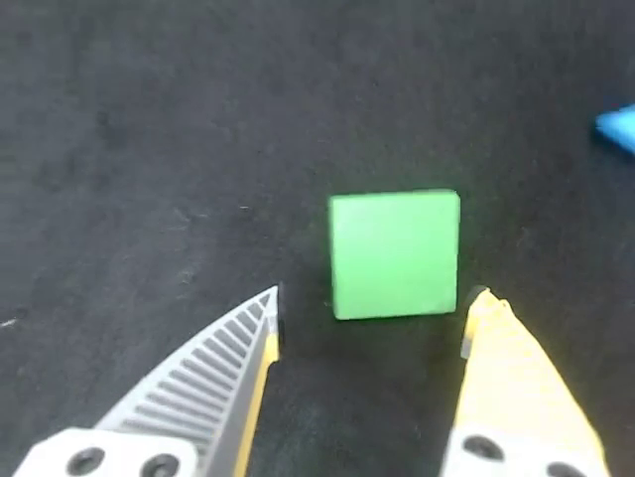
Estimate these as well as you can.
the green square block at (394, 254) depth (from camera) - 0.133 m
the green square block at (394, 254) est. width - 0.038 m
